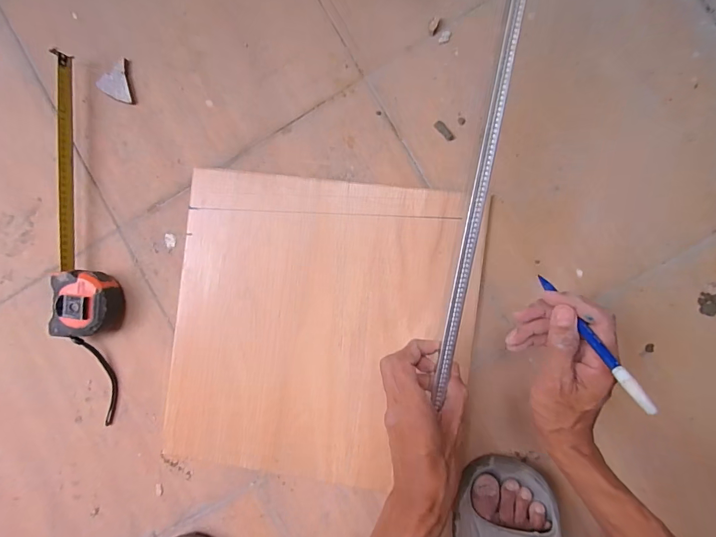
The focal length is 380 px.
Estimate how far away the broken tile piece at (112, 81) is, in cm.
53.7
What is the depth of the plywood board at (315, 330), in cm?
50.6
